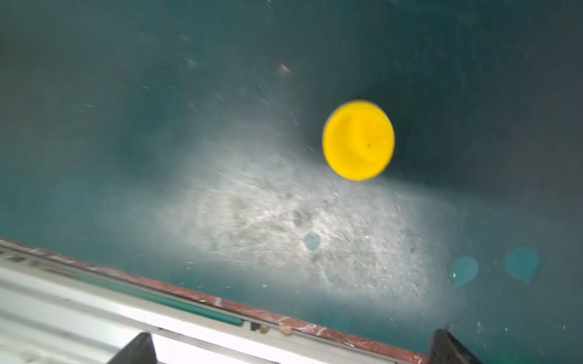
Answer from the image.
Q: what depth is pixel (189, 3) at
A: 167 millimeters.
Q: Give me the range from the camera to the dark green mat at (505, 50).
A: 144 millimeters.
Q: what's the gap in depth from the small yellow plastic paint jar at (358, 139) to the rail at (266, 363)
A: 85 millimeters.
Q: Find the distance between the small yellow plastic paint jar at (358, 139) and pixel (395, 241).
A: 72 millimeters.
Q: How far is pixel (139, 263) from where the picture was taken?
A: 218 millimeters.
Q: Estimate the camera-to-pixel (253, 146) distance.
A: 180 millimeters.
